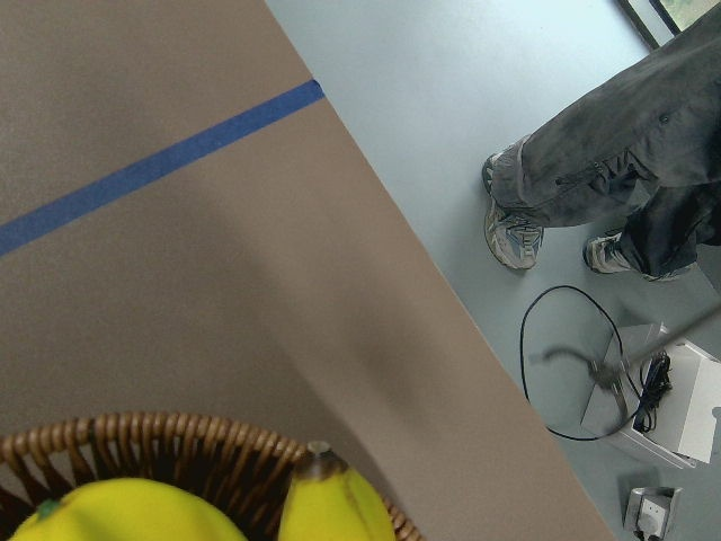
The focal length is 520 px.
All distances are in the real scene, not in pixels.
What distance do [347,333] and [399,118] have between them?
41.74 inches

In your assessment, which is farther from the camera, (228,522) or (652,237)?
(652,237)

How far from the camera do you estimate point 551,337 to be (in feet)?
3.990

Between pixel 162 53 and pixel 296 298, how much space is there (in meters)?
0.120

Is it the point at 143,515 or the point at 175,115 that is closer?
the point at 143,515

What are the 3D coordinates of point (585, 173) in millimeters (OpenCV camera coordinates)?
(383, -164, 888)

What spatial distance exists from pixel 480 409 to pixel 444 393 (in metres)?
0.019

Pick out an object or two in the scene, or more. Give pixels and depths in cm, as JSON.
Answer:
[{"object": "dark-tipped banana", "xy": [328, 502], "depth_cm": 13.5}]

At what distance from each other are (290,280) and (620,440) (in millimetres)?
1182

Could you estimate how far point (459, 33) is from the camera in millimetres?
1311

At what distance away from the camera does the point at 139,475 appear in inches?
6.46

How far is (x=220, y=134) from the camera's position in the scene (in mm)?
223

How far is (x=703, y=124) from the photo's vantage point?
2.303ft

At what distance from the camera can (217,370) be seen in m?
0.204

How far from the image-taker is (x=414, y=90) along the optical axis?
1236mm

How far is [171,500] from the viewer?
14.3 cm

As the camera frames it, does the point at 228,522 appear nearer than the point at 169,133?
Yes

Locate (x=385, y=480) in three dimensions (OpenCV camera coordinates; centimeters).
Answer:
(1.0, 8.7, 21.4)
